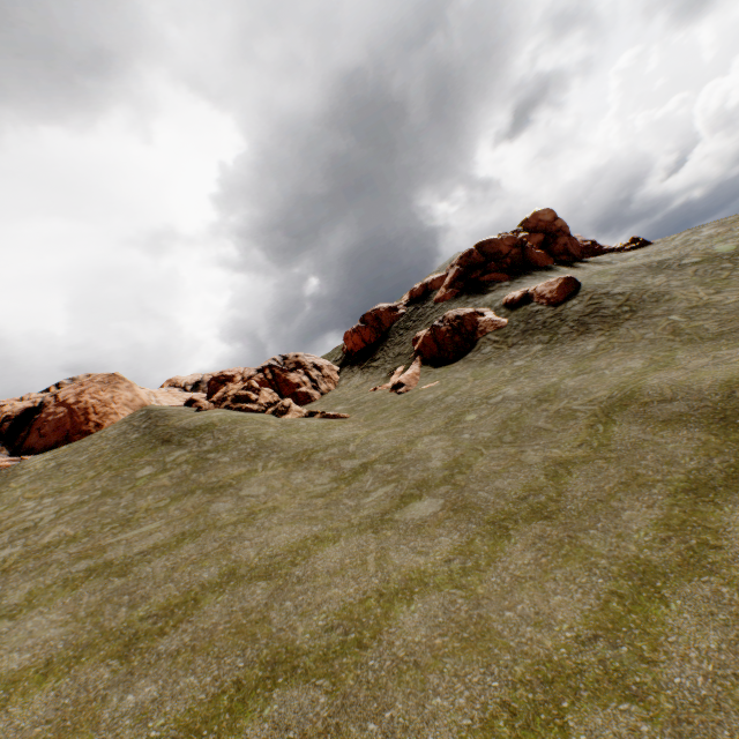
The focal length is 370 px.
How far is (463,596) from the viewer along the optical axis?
7566 mm

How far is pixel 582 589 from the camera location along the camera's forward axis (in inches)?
281

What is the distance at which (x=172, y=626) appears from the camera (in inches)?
321

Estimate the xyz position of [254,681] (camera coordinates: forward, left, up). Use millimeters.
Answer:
(6551, 2037, -5537)

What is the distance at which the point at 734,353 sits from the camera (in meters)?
13.2

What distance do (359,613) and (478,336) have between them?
22385 mm

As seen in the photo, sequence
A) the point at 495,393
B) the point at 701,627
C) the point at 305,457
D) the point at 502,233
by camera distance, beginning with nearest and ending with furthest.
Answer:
the point at 701,627 → the point at 305,457 → the point at 495,393 → the point at 502,233

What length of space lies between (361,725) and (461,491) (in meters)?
6.80

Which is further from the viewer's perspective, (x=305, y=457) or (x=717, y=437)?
(x=305, y=457)

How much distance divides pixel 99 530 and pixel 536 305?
26660 millimetres

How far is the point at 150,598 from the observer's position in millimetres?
9156

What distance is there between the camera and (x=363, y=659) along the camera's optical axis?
6.53 m

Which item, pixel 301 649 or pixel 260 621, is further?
pixel 260 621

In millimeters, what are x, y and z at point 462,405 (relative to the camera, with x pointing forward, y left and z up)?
(18578, -4674, -1829)

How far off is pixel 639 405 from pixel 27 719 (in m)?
16.8

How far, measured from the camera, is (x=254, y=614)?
8.01 metres

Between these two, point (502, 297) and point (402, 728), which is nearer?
point (402, 728)

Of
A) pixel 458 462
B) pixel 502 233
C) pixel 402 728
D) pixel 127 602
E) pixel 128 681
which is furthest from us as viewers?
pixel 502 233

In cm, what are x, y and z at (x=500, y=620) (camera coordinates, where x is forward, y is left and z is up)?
(681, -242, -463)

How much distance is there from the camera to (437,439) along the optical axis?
1573 cm

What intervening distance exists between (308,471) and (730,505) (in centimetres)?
1272

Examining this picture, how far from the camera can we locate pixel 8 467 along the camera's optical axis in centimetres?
2516

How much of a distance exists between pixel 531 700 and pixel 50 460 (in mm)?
29273
